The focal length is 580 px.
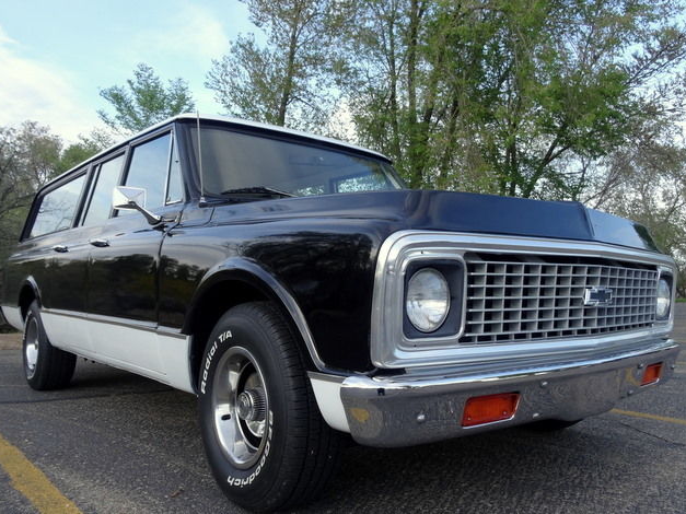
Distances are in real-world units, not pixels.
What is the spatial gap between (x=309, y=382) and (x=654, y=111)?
52.2 ft

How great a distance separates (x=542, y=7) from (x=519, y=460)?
12182mm

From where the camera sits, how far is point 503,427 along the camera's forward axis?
80.3 inches

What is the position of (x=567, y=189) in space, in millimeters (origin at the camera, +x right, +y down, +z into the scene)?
(6438, -1931, 16596)

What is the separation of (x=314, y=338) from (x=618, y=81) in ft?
44.3

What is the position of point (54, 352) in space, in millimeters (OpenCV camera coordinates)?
(-2290, 759, 4572)

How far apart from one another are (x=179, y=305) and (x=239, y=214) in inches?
21.1

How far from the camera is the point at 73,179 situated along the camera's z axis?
4927 mm

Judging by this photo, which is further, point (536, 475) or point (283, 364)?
point (536, 475)

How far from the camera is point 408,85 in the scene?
47.5 feet

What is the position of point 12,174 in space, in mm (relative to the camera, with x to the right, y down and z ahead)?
(-10995, -2749, 19188)

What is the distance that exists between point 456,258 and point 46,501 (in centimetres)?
198

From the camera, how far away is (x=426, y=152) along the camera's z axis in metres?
13.8

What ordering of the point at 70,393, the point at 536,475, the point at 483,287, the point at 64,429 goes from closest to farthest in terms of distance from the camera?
the point at 483,287, the point at 536,475, the point at 64,429, the point at 70,393

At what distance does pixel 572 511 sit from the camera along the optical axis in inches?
90.5

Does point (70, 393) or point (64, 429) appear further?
point (70, 393)

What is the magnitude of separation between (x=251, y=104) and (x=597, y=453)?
14.0 m

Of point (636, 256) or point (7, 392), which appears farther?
point (7, 392)

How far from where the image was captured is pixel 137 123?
28.1 m

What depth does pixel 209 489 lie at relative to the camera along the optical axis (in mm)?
2555

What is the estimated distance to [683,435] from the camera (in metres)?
3.41

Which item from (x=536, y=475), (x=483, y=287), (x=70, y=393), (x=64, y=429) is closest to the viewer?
(x=483, y=287)

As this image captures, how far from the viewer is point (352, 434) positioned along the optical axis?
185 centimetres
